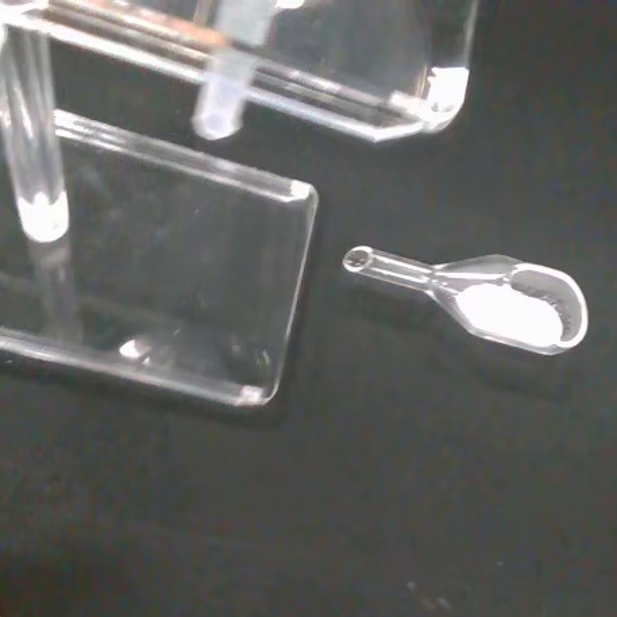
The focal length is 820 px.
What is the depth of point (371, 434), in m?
0.325
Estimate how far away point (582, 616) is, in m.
0.325
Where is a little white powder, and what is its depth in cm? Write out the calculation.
Pixel: (502, 311)
Edge pixels: (456, 298), (561, 327)
Span in the image = sqrt((561 - 456)^2 + (327 - 298)^2) = 109 px
True span ≈ 4.7 cm
Distance from the camera = focal length * true span / span in the image = 820 * 4.7 / 109 = 35.4 cm
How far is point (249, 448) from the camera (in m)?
0.311
